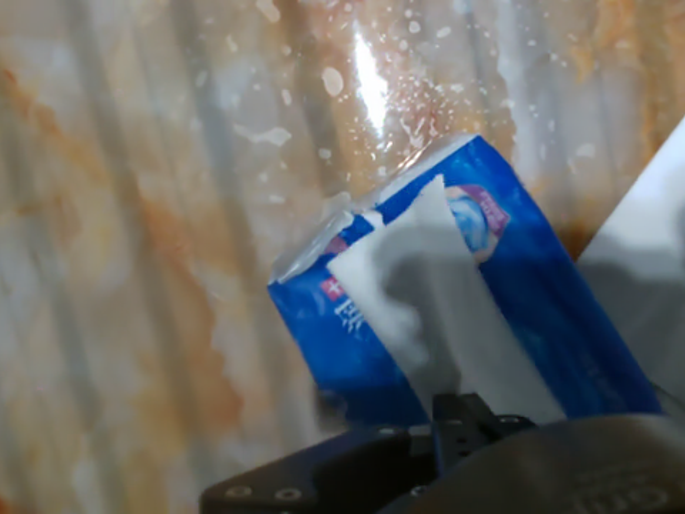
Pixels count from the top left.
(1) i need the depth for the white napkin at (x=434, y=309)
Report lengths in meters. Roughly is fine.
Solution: Approximately 0.21 m.
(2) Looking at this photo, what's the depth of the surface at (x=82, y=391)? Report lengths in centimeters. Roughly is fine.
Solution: Depth: 30 cm.
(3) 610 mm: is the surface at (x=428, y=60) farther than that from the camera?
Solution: no
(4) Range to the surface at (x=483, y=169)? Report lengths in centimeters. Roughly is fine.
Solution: The camera is 23 cm from the surface at (x=483, y=169).
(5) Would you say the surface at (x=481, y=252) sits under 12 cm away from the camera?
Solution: no
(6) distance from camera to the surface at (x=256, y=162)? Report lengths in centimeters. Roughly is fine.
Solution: The depth is 28 cm.
